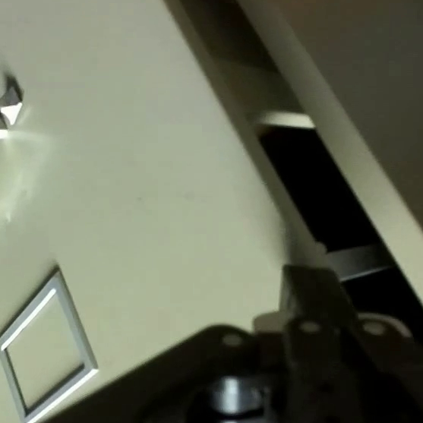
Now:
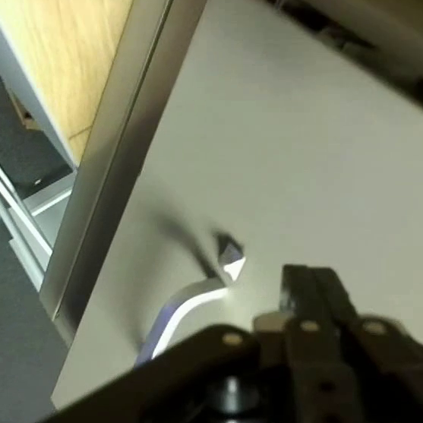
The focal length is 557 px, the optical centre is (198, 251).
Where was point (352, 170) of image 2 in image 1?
[101, 38]
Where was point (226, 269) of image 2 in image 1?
[4, 110]
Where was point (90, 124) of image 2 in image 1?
out of view
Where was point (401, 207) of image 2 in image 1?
[126, 83]
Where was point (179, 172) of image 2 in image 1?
out of view
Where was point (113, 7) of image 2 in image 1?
out of view
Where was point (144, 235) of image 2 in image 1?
out of view
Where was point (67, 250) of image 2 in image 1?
out of view
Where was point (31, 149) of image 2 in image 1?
out of view
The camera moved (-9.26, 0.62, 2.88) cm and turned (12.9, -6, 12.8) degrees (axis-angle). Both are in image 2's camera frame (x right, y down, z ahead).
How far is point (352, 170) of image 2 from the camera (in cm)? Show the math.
Match in image 1: (101, 38)
Lens distortion: small
Corrected for the turn = (101, 38) rotated by (-12.9, 6, -12.8) degrees = (135, 192)
Disparity in x = 135 − 352 = -217 px
Pixels from centre = 135 − 198 = -63 px
Depth = (focal length × move right − pixels from centre × move ahead) / disparity = (557 × (-9.26) − (-63) × 2.88) / (-217) = (-5157.82 − (-181.44)) / (-217) = -4976.38 / (-217) = 22.9 cm
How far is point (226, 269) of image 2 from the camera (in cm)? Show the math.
Match in image 1: (4, 110)
Lens distortion: small
Corrected for the turn = (4, 110) rotated by (-12.9, 6, -12.8) degrees = (59, 277)
Disparity in x = 59 − 226 = -167 px
Pixels from centre = 59 − 198 = -139 px
Depth = (focal length × move right − pixels from centre × move ahead) / disparity = (557 × (-9.26) − (-139) × 2.88) / (-167) = (-5157.82 − (-400.32)) / (-167) = -4757.5 / (-167) = 28.5 cm
